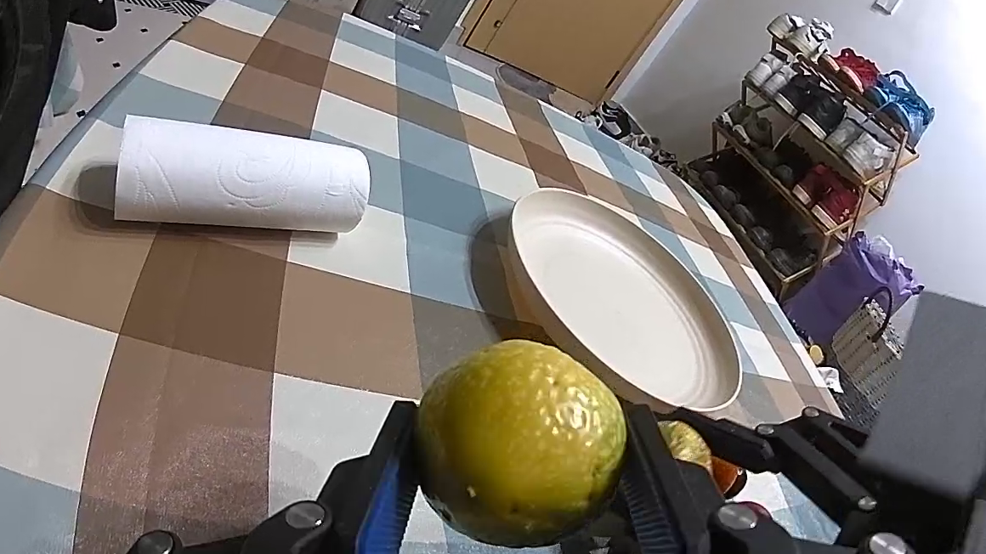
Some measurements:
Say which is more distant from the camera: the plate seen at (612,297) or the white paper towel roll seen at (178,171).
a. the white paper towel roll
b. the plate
b. the plate
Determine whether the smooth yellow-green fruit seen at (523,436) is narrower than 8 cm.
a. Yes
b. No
a. Yes
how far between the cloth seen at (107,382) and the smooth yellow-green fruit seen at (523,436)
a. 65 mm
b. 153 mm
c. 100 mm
b. 153 mm
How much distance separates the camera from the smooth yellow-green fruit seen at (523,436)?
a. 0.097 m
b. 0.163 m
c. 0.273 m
a. 0.097 m
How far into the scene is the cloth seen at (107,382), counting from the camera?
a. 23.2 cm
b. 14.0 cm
b. 14.0 cm
